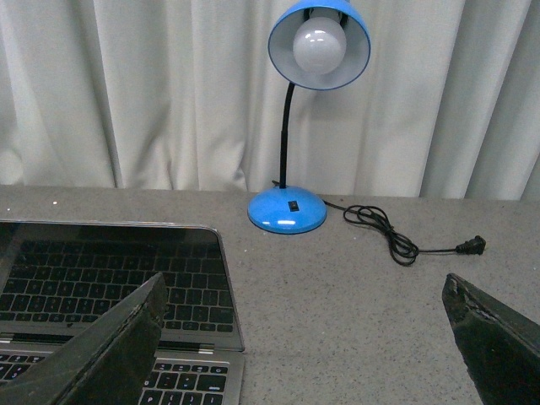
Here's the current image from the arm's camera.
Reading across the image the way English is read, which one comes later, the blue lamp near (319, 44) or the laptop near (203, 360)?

the blue lamp

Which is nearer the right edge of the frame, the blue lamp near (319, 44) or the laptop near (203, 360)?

the blue lamp

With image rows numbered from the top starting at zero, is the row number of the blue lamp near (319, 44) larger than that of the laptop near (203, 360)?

no

